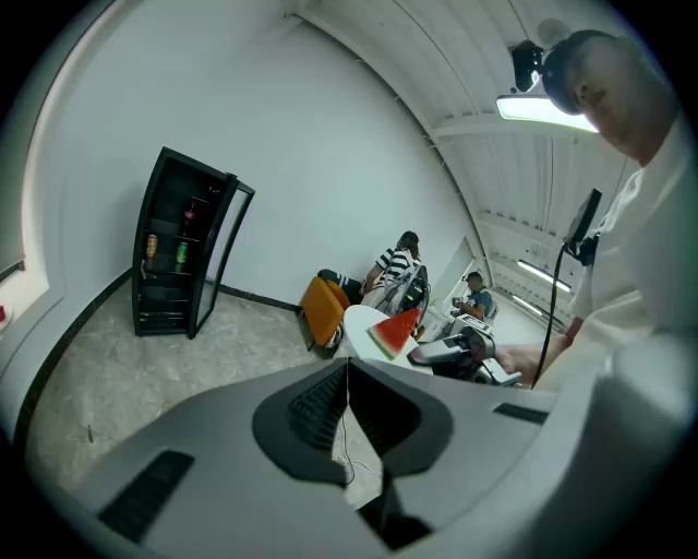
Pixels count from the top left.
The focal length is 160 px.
the point at (259, 171) depth value	1.08 m.
the point at (327, 207) z-depth	1.48 m.
front-most of the point at (418, 349), the point at (263, 242)	The point at (418, 349).
extra depth of the point at (363, 273) over the point at (394, 165)	0.50 m.
